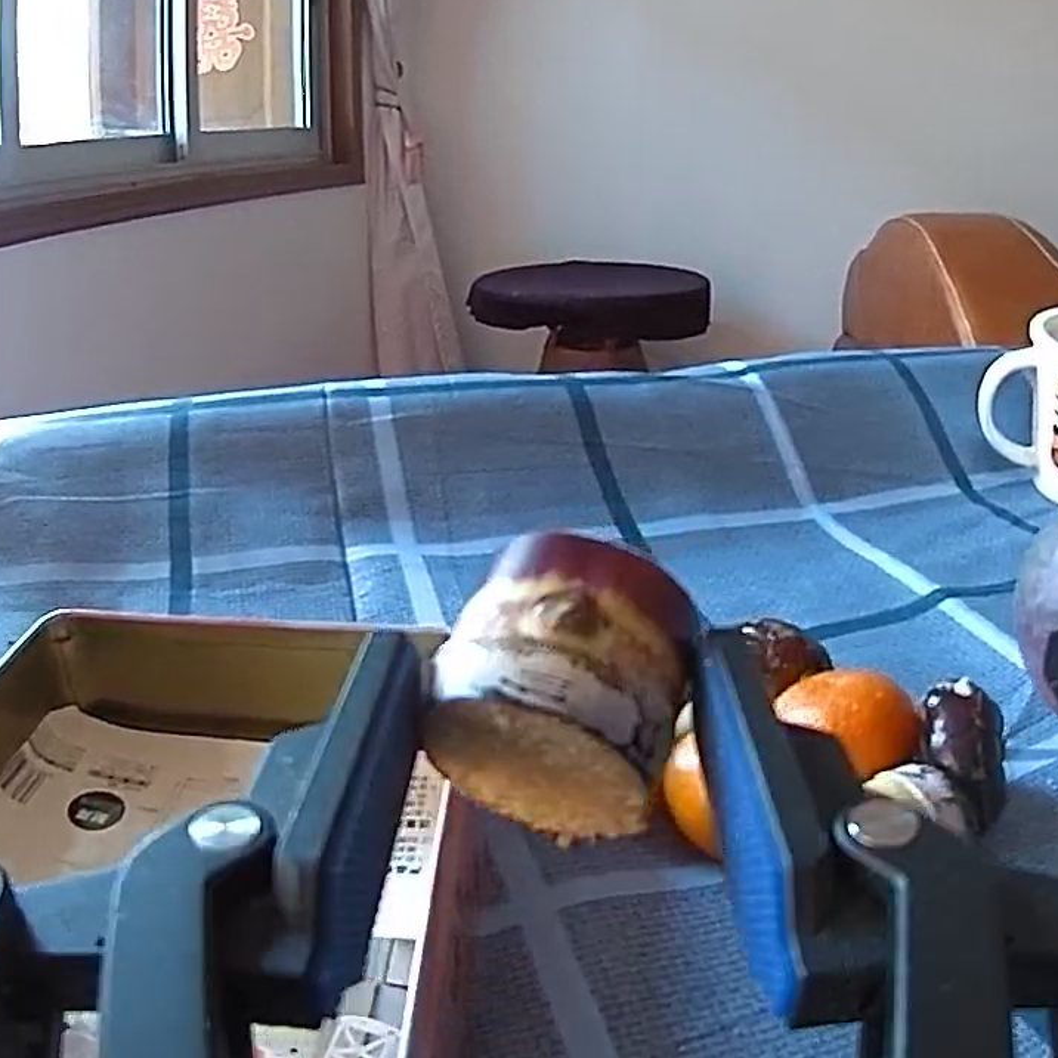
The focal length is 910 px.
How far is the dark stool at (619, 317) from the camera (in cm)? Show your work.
Real size ~ 56.9 cm
Endpoints: (473, 317), (710, 317)
Size in pixels = 710 - 473 = 237 px
Depth = focal length * real size / size in pixels = 910 * 56.9 / 237 = 218.5 cm
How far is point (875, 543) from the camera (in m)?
0.424
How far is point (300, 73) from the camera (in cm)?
217.1
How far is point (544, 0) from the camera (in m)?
2.413
